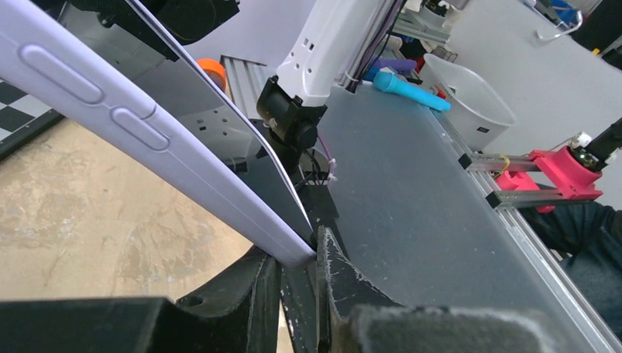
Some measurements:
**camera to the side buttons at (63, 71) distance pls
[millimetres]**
63 millimetres

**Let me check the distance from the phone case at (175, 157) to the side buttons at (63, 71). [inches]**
1.0 inches

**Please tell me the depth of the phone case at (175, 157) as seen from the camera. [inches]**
3.1 inches

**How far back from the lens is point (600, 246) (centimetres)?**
82.0 centimetres

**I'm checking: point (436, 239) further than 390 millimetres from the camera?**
yes

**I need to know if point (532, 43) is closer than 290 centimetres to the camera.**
yes

